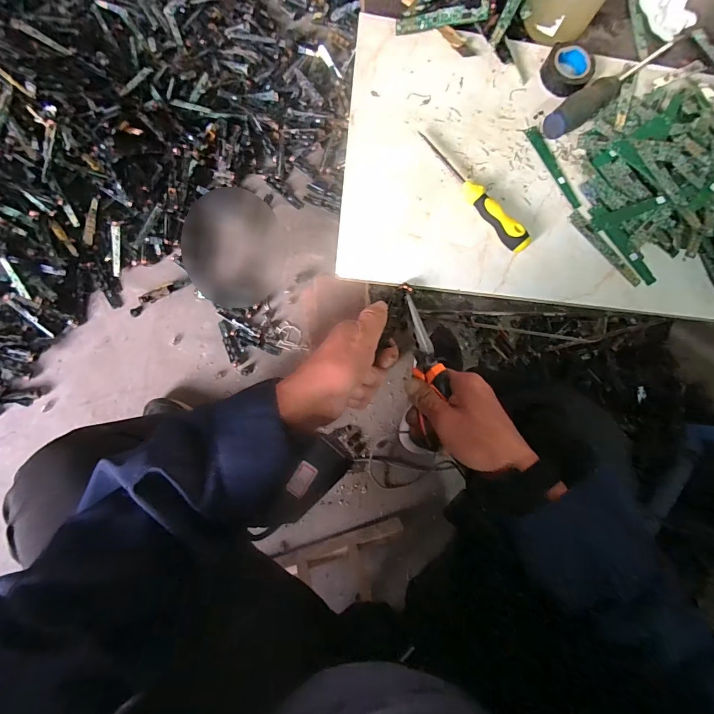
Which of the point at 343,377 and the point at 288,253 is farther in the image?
the point at 288,253

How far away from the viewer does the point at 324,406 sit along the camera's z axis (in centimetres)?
28.1

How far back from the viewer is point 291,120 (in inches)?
31.56

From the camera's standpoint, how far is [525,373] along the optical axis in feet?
2.53

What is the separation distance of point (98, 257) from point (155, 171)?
203mm

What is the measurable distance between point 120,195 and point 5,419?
1.539ft

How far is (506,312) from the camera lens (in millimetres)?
374

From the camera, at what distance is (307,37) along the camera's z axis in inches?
32.84

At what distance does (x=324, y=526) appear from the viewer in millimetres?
707

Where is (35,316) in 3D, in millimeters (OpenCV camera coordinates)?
(-593, -74, 677)

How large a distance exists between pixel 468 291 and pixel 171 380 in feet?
2.05

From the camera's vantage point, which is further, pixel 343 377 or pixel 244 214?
pixel 244 214

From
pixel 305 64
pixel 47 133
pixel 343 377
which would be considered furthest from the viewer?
pixel 305 64

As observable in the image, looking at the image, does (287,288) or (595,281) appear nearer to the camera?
(595,281)

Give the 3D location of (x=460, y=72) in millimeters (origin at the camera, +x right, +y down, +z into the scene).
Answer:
(109, -299, 386)

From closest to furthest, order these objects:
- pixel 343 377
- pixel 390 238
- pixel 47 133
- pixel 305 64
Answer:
1. pixel 343 377
2. pixel 390 238
3. pixel 47 133
4. pixel 305 64

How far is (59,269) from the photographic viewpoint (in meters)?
0.69

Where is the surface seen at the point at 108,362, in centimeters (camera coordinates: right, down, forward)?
(-49.1, 1.1, 72.6)

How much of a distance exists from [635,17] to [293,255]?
2.052ft

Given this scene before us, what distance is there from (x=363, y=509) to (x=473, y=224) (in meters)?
0.57

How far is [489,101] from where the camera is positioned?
387 millimetres

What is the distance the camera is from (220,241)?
77.9 cm

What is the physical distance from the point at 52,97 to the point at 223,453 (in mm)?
755
